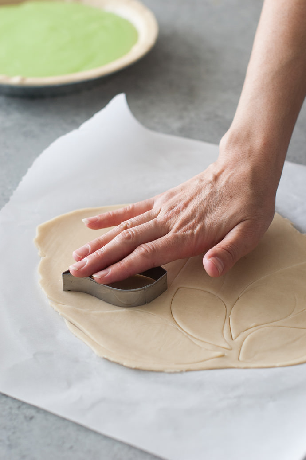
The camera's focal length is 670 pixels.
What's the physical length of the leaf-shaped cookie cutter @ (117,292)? ~80mm
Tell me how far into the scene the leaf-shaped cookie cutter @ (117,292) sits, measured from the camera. ~511mm
